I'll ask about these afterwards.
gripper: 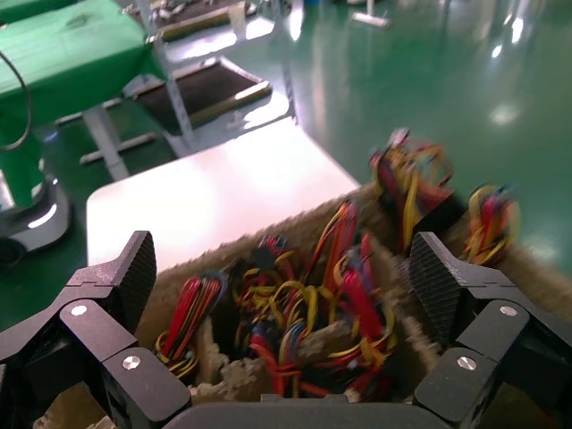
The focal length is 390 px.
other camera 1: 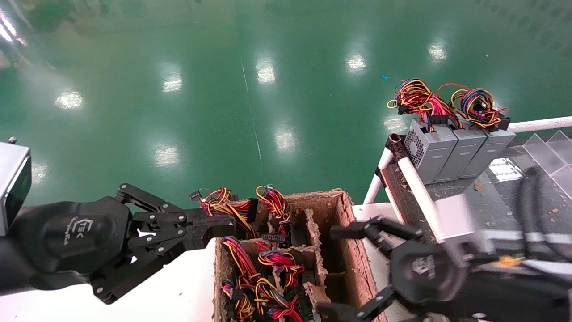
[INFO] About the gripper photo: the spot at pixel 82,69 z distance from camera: 120 cm
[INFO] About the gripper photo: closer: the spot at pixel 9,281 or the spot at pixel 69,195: the spot at pixel 9,281
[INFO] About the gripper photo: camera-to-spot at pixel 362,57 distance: 273 cm
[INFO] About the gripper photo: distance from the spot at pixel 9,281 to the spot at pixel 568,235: 236 cm
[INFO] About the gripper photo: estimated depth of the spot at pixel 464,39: 271 cm
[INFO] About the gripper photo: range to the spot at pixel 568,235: 135 cm
